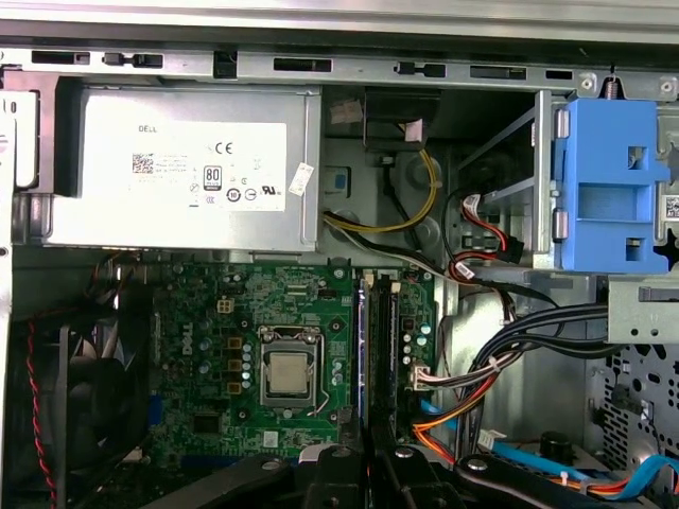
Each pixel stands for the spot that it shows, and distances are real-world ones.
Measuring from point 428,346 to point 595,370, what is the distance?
0.154 meters

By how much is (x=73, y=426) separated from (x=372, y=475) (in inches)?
7.09

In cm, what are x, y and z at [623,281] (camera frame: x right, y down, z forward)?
(13.8, 1.0, 20.1)

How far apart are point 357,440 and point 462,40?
0.175m

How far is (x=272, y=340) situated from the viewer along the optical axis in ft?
1.119

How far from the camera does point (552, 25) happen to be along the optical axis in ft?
0.615

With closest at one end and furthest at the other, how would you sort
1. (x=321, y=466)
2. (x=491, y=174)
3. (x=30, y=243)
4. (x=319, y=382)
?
(x=321, y=466) → (x=30, y=243) → (x=491, y=174) → (x=319, y=382)

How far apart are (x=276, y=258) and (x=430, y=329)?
0.138m

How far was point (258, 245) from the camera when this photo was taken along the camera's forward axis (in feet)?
0.668

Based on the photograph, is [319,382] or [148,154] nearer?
[148,154]

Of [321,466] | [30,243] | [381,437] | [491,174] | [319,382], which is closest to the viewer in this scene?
[321,466]

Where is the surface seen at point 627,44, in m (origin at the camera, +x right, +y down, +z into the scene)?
(0.132, -0.099, 0.189)

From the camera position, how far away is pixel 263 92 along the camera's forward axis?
0.203 m

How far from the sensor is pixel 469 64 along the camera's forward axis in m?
0.196

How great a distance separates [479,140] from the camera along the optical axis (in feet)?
1.085

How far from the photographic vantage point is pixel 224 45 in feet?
0.631

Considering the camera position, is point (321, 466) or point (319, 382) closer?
point (321, 466)

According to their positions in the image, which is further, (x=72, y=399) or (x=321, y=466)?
(x=72, y=399)

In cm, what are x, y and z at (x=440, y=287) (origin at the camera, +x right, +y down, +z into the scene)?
(8.6, 2.3, 35.3)

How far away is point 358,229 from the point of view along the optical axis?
32.6cm

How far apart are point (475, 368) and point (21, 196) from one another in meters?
0.290

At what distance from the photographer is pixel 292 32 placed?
0.188m

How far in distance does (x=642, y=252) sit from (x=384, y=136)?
0.134 meters
